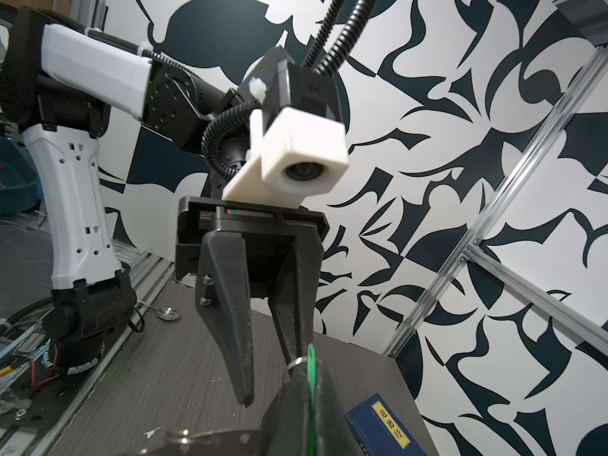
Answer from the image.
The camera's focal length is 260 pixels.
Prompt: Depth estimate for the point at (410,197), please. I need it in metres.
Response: The point at (410,197) sits about 0.701 metres away.

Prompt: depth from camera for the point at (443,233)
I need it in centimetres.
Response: It's roughly 74.8 centimetres from the lens.

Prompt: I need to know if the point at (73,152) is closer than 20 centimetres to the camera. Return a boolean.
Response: false

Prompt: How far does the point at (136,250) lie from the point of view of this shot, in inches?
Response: It's about 26.9 inches away.

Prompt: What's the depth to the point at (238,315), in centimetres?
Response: Approximately 13.0 centimetres.

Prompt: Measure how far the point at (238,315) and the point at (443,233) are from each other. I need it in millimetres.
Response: approx 764 millimetres

